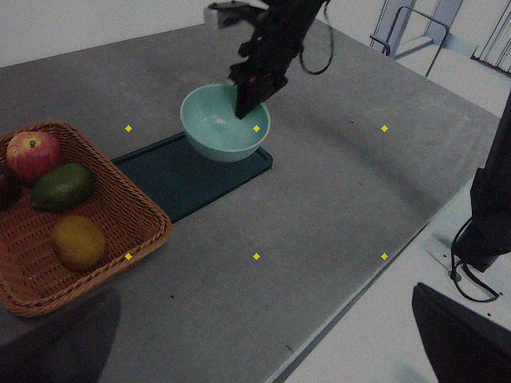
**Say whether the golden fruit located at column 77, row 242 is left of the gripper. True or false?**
true

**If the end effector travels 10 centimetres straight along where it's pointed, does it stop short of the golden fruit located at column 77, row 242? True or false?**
true

